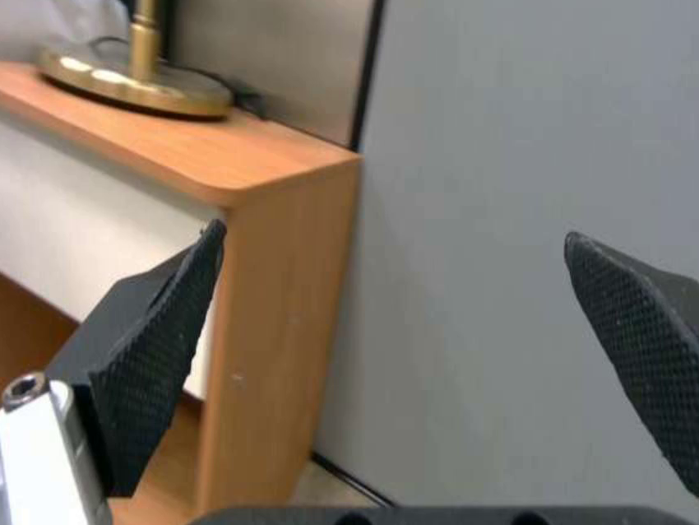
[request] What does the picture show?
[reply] An open gripper with black textured fingers is in front of a plain grey panel, beside a wood-coloured piece of furniture with a brassy round-based object on top.
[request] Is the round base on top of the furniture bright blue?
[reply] No, the round base is a brassy gold colour.
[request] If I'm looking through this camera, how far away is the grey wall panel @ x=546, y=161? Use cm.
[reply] 53.3 cm
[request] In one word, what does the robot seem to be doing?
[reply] Moving
